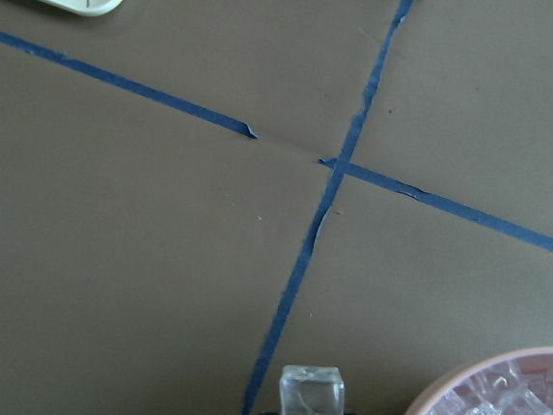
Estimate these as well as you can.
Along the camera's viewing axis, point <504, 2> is 38 centimeters out.
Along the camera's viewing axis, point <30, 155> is 38 centimeters out.
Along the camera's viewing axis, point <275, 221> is 36 centimeters out.
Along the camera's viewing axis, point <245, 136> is 38 centimeters out.
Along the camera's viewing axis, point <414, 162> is 36 centimeters out.
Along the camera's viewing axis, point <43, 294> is 36 centimeters out.
